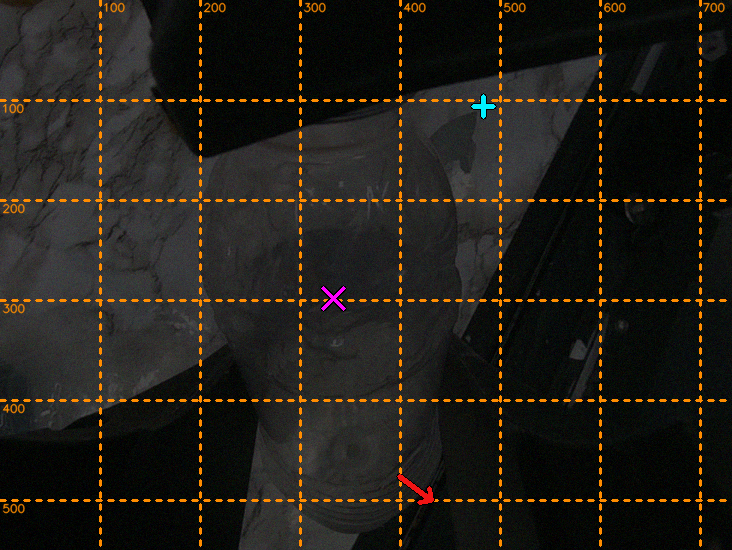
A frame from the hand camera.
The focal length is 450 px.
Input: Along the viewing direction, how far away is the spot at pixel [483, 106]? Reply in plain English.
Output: Roughly 348 mm.
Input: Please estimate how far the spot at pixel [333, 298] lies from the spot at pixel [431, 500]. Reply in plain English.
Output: approx 276 mm
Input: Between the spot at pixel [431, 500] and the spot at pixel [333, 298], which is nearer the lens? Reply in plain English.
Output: Going with the spot at pixel [333, 298].
